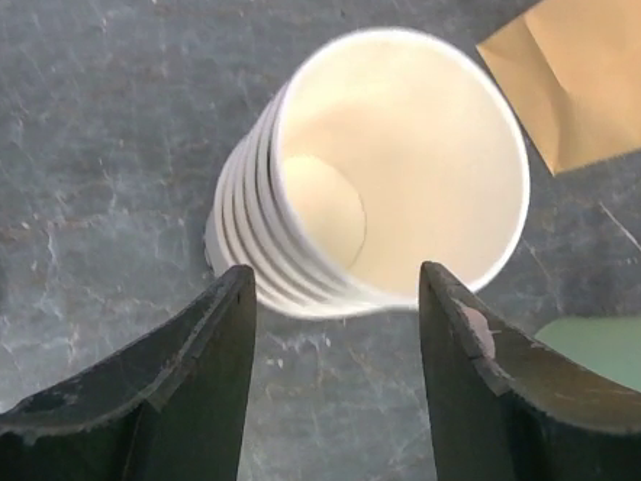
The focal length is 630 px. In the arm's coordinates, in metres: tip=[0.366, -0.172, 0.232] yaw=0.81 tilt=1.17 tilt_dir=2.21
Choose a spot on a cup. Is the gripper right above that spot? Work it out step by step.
Cup: pixel (373, 178)
Where the gripper would land: (191, 327)
Offset right in the image ≈ 0.058 m
Offset up in the image ≈ 0.059 m
Image right, in the arm's axes = (cos(yaw), sin(yaw)) = (cos(0.81), sin(0.81)) = (0.689, 0.724)
Image up, in the arm's axes = (-sin(yaw), cos(yaw)) = (-0.724, 0.689)
Move = offset right × image right + offset up × image up = 0.058 × (0.689, 0.724) + 0.059 × (-0.724, 0.689) = (-0.003, 0.083) m
New position = tip + move = (0.366, -0.172) + (-0.003, 0.083) = (0.363, -0.089) m
Length of the move = √((-0.003)² + 0.083²) = 0.083 m
Lined up (within 0.02 m)? 0.083 ≥ 0.02, so no
